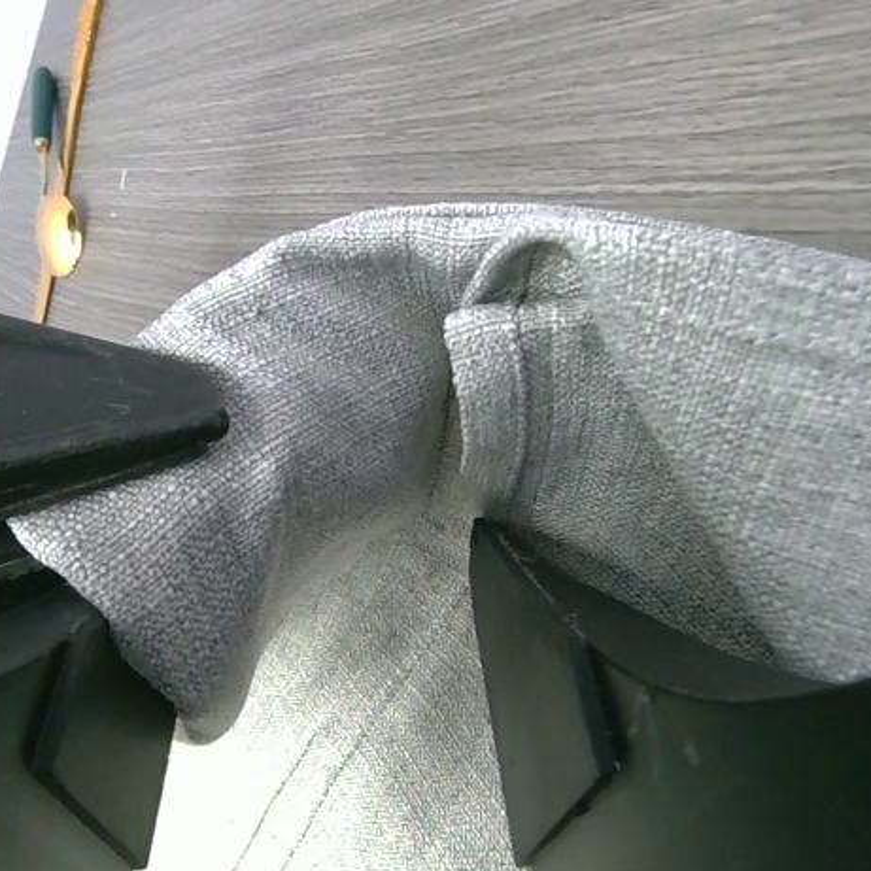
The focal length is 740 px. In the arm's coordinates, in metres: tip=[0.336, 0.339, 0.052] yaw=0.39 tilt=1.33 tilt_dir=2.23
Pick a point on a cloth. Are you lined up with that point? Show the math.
Cloth: pixel (700, 410)
Going straight down, the gripper lands at: (329, 541)
Offset right in the image ≈ 0.070 m
Offset up in the image ≈ 0.012 m
Image right, in the arm's axes = (cos(yaw), sin(yaw)) = (cos(0.39), sin(0.39)) = (0.925, 0.380)
Image up, in the arm's axes = (-sin(yaw), cos(yaw)) = (-0.380, 0.925)
Move = offset right × image right + offset up × image up = 0.070 × (0.925, 0.380) + 0.012 × (-0.380, 0.925) = (0.060, 0.038) m
Target = tip + move = (0.336, 0.339) + (0.060, 0.038) = (0.396, 0.377) m
Length of the move = √(0.060² + 0.038²) = 0.071 m
Lined up (within 0.02 m)? 0.071 ≥ 0.02, so no
